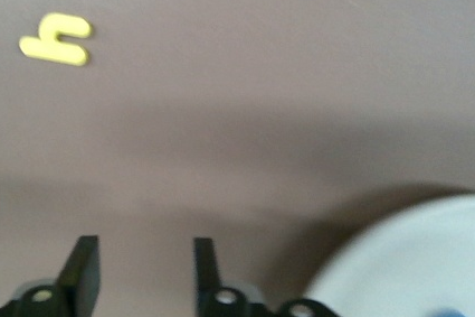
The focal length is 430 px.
- The beige plate @ (442, 267) sideways from the fingers: how far, in cm?
- Right by 16.1 centimetres
- how far in front of the tool tip is the beige plate @ (442, 267), along the approach
Report lengths in cm.
- 7.2 centimetres
- How much up or down, in end-effector terms, separates the jaws' aim from the beige plate @ (442, 267), in cm?
- Down by 4.0 centimetres
